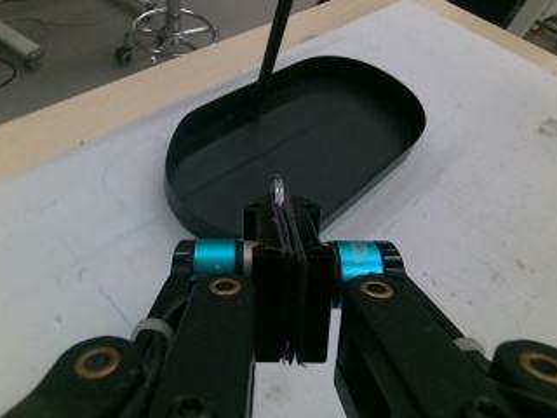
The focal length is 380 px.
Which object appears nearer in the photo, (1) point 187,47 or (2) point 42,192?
(2) point 42,192

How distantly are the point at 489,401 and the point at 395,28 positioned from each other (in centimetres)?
63.0

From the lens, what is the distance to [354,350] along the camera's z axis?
0.242ft

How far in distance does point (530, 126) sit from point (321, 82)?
267 mm

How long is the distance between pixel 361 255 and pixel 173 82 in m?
0.403

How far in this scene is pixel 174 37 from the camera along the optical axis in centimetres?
145.5

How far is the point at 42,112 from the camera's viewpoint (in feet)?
1.186

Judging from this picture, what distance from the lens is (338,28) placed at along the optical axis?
0.549 metres

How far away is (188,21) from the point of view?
1659 mm

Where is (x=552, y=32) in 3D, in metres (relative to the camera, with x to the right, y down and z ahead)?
(1.923, -1.249, 2.855)

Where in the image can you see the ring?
(277,192)

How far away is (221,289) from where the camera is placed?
72 millimetres

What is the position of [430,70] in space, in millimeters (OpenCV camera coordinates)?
(204, -187, 530)

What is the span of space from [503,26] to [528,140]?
1475mm

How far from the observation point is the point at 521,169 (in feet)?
1.437

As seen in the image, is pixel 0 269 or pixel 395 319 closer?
pixel 395 319

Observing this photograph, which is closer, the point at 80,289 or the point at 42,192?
the point at 80,289

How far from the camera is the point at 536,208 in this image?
40.3 centimetres
